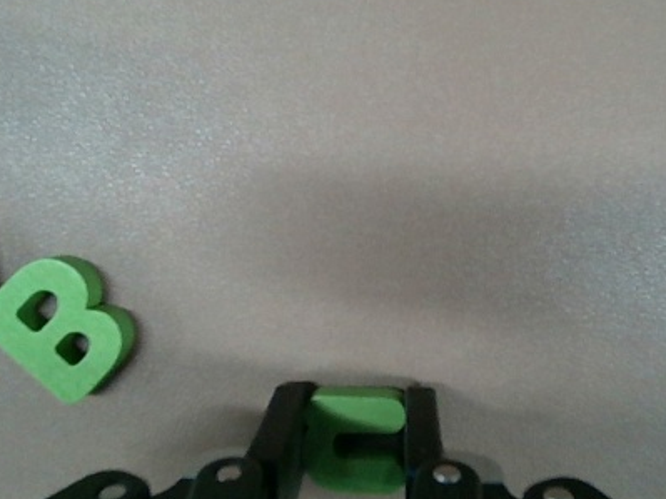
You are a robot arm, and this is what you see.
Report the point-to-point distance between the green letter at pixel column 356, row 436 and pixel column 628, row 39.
11.8 cm

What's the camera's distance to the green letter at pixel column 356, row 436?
15.6 cm

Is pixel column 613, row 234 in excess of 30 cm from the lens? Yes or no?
No

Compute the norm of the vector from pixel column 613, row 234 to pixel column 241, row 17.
10.7 cm

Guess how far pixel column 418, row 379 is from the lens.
16.2 cm

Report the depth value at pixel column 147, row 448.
16.7 cm

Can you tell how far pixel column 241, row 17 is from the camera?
15.6 cm

